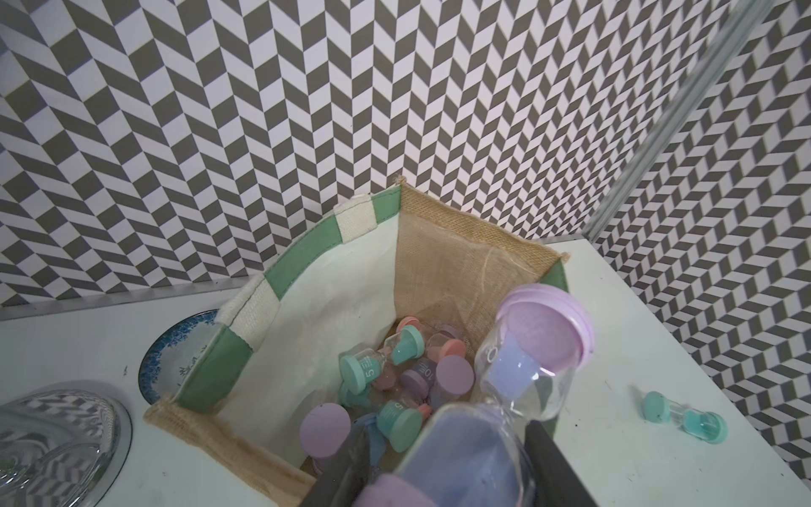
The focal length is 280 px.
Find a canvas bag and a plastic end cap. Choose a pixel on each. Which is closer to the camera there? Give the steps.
Canvas bag: at (395, 257), depth ≈ 34.8 cm
Plastic end cap: at (654, 404), depth ≈ 44.0 cm
Depths: 34.8 < 44.0
Closer: canvas bag
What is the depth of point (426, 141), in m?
0.433
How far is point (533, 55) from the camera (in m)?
0.399
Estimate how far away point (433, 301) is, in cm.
39.3
